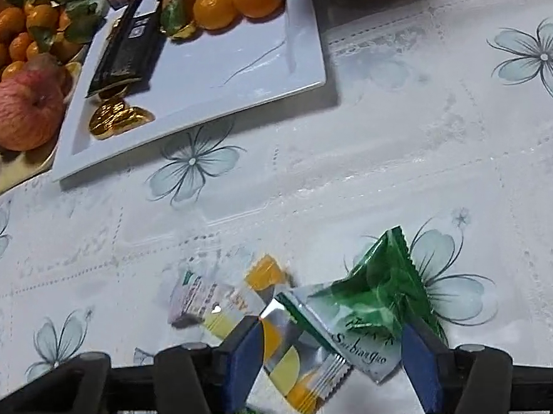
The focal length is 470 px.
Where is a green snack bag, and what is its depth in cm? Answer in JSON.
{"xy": [356, 314], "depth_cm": 20.9}
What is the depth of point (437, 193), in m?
0.259
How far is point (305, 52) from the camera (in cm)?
31.5
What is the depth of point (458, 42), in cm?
30.5
